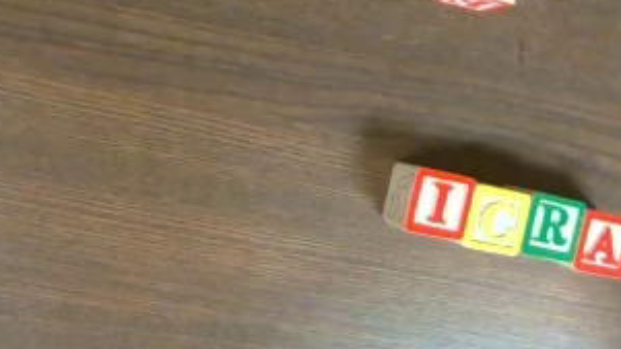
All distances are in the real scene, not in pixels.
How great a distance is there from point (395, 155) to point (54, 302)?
0.564 feet

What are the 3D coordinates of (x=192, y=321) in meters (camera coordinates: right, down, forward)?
(-0.055, 0.069, 0.316)

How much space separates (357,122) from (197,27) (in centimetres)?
8.8

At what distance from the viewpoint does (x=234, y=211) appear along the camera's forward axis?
31.5 cm

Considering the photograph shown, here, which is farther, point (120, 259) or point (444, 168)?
point (444, 168)

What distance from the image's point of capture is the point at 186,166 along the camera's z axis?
1.009 ft

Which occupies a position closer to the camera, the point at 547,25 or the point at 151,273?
the point at 151,273

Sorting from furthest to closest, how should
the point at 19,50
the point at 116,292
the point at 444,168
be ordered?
1. the point at 444,168
2. the point at 116,292
3. the point at 19,50

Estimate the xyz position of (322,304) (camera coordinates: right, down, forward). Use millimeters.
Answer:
(6, 64, 330)

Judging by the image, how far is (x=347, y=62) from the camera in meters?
0.320

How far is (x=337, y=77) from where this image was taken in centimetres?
31.9

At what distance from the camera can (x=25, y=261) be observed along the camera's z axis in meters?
0.296

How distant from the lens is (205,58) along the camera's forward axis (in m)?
0.304

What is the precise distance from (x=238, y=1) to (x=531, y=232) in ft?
0.574

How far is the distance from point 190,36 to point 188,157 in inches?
2.17

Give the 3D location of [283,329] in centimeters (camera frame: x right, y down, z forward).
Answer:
(-1.3, 7.5, 32.7)

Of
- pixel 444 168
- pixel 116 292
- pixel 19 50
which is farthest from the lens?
pixel 444 168

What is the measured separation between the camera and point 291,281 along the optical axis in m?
0.325

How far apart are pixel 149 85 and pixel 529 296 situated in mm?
222

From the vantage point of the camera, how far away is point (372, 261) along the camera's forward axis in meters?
0.334

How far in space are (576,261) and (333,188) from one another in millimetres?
124

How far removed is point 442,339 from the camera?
34.7 centimetres

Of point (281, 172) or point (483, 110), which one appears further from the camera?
point (483, 110)
